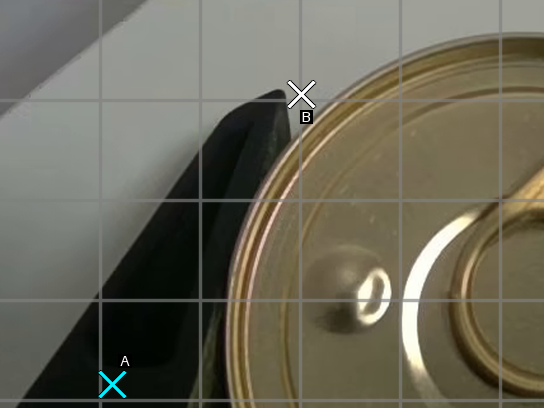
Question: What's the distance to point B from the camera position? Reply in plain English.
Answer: About 14.7 centimetres from the camera.

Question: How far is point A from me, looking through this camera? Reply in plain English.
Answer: Depth: 8.3 centimetres.

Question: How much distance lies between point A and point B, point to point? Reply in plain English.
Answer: The distance is about 7.7 centimetres.

